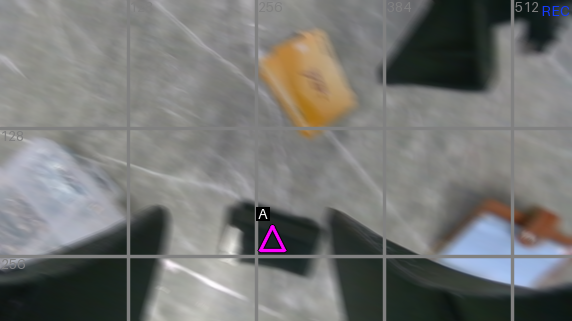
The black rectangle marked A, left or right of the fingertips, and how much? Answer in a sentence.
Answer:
The sideways correction needed to align the end effector with the black rectangle marked A is 0.019 m right.
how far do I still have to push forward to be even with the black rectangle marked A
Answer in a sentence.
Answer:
To be level with the black rectangle marked A, the gripper must still advance 0.075 m.
